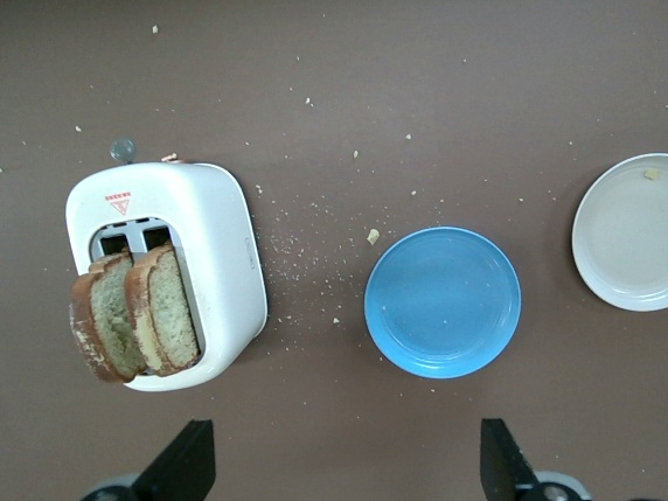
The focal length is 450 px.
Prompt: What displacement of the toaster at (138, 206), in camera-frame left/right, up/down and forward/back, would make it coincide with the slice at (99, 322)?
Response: 0.3 inches left, 4.0 inches down, 1.7 inches back

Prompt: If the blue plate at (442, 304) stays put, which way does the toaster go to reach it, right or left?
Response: right

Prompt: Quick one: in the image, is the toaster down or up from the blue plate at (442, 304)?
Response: up

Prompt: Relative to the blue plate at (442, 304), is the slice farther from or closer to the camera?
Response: closer

